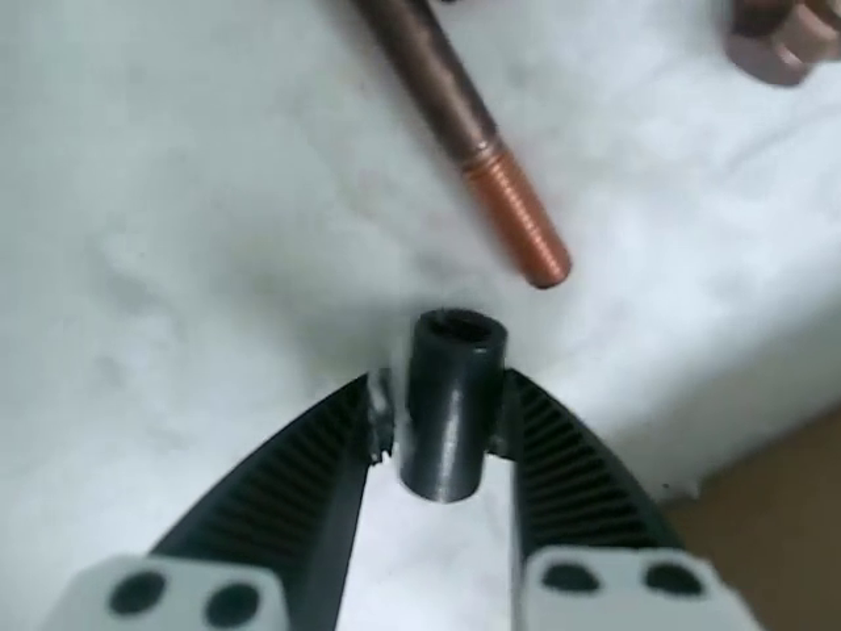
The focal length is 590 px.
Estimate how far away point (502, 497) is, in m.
0.155
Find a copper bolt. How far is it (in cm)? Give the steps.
Location: (459, 125)
Opposite edges: (444, 149), (493, 120)
Size in the image = √((493 − 444)² + (149 − 120)²) = 57 px
Actual size ≈ 1.1 cm
Distance = focal length × actual size / size in the image = 590 × 1.1 / 57 = 11.4 cm
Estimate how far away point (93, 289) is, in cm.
12.6
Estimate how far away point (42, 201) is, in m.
0.115
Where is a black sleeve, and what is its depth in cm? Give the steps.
Location: (451, 400)
Opposite edges: (434, 501), (468, 310)
Size in the image = √((468 − 434)² + (501 − 310)²) = 194 px
Actual size ≈ 4.1 cm
Distance = focal length × actual size / size in the image = 590 × 4.1 / 194 = 12.5 cm
